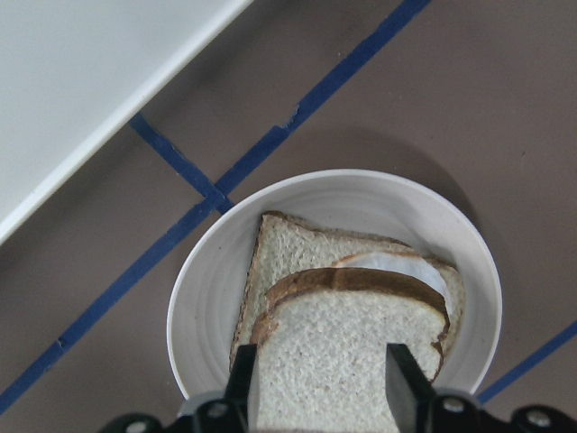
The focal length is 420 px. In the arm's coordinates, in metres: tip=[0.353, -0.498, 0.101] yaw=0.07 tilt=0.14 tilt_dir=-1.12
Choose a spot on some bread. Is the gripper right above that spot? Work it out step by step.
Bread: at (327, 324)
Going straight down, the gripper lands at: (304, 286)
Gap right in the image ≈ 0.013 m
Gap up in the image ≈ -0.024 m
Image right, in the arm's axes = (cos(yaw), sin(yaw)) = (cos(0.07), sin(0.07)) = (0.998, 0.070)
Image up, in the arm's axes = (-sin(yaw), cos(yaw)) = (-0.070, 0.998)
Move = gap right * image right + gap up * image up = 0.013 * (0.998, 0.070) + (-0.024) * (-0.070, 0.998) = (0.015, -0.023) m
New position = tip + move = (0.353, -0.498) + (0.015, -0.023) = (0.368, -0.521) m
Distance to move = sqrt(0.015^2 + (-0.023)^2) = 0.027 m
Lined up (within 0.02 m)? 0.027 >= 0.02, so no
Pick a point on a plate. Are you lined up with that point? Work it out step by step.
Plate: at (361, 200)
Going straight down, the gripper lands at: (304, 286)
Gap right in the image ≈ 0.036 m
Gap up in the image ≈ 0.045 m
Image right, in the arm's axes = (cos(yaw), sin(yaw)) = (cos(0.07), sin(0.07)) = (0.998, 0.070)
Image up, in the arm's axes = (-sin(yaw), cos(yaw)) = (-0.070, 0.998)
Move = gap right * image right + gap up * image up = 0.036 * (0.998, 0.070) + 0.045 * (-0.070, 0.998) = (0.033, 0.047) m
New position = tip + move = (0.353, -0.498) + (0.033, 0.047) = (0.386, -0.451) m
Distance to move = sqrt(0.033^2 + 0.047^2) = 0.057 m
Lined up (within 0.02 m)? 0.057 >= 0.02, so no
